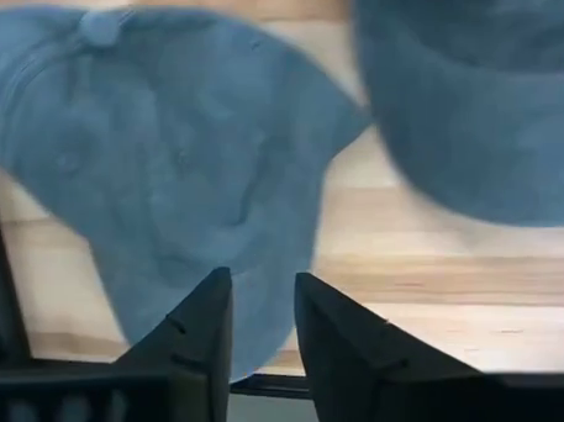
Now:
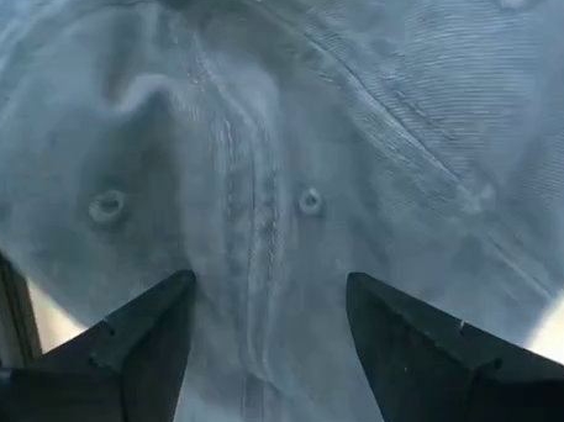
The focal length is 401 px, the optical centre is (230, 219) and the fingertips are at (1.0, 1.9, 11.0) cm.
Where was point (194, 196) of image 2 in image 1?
[119, 152]
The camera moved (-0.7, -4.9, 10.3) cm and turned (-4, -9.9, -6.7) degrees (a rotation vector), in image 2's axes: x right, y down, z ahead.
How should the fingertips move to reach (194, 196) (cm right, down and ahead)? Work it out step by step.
Same point in image 1: (119, 152)
Lens distortion: small
Without the rotation = (119, 152) rotated by (4, 9.9, 6.7) degrees = (200, 117)
Disparity in y = 117 - 196 = -79 px
Pixels from centre = 117 - 219 = -102 px
Depth = (focal length * move down - pixels from centre * move ahead) / disparity = (401 * (-4.9) - (-102) * 10.3) / (-79) = (-1964.9 - (-1050.6)) / (-79) = -914.3 / (-79) = 11.6 cm
Right of the camera = (x - centre x) * depth / focal length = (194 - 230) * 11.6 / 401 = -1.0 cm
Down from the camera = (y - centre y) * depth / focal length = (196 - 219) * 11.6 / 401 = -0.7 cm
Offset = (right, down, depth) - fingertips = (-1.0, -0.7, 11.6) - (1.0, 1.9, 11.0) = (-2.0, -2.6, 0.6) cm
Between the fingers? no
